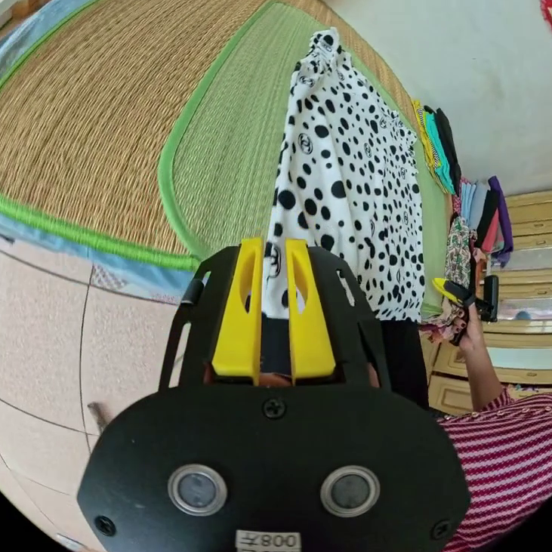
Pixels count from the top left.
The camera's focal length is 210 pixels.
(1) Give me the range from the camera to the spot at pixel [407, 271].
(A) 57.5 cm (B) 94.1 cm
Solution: (A) 57.5 cm
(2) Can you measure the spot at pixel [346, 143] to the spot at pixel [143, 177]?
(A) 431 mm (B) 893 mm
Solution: (A) 431 mm
